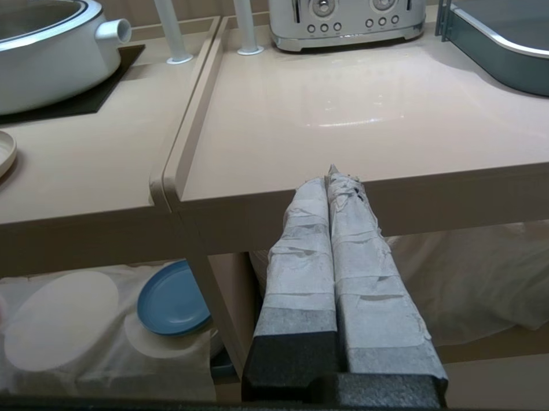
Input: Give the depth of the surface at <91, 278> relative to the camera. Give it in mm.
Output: 907 millimetres.
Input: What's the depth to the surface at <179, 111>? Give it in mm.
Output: 567 millimetres.
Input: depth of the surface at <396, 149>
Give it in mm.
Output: 440 millimetres.
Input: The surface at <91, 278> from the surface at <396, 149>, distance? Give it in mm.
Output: 787 millimetres.
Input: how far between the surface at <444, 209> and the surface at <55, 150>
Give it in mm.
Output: 546 millimetres.
